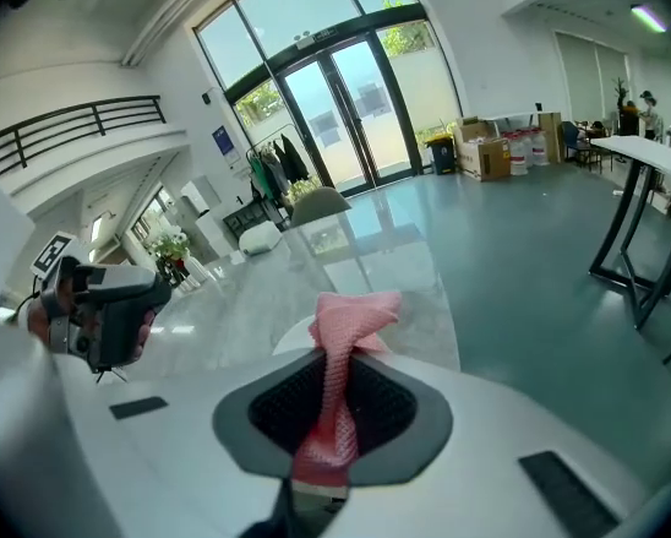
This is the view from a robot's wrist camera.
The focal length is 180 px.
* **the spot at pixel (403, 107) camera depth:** 2.19 m.
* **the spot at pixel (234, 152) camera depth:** 2.60 m.
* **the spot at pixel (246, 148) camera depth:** 2.61 m.
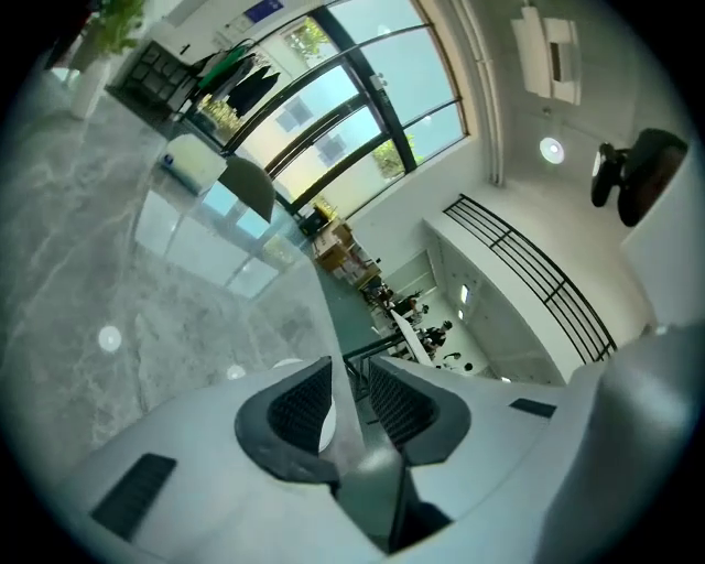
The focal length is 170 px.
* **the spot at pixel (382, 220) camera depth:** 3.75 m.
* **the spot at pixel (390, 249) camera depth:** 4.51 m.
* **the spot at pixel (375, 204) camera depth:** 3.42 m.
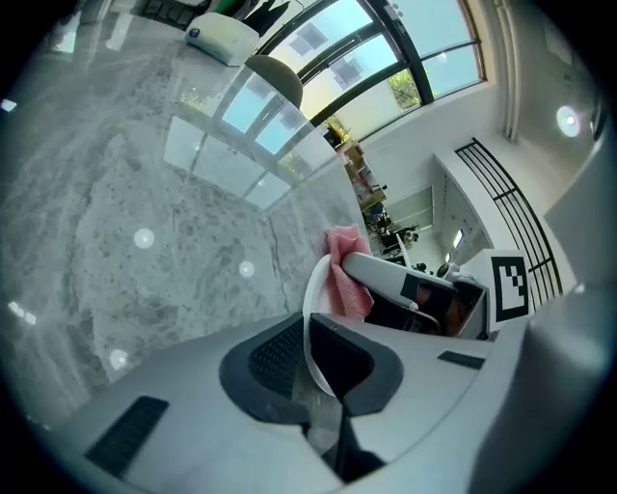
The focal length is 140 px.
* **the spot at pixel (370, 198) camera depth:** 3.40 m.
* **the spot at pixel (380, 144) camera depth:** 2.63 m.
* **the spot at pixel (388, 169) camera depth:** 3.21 m.
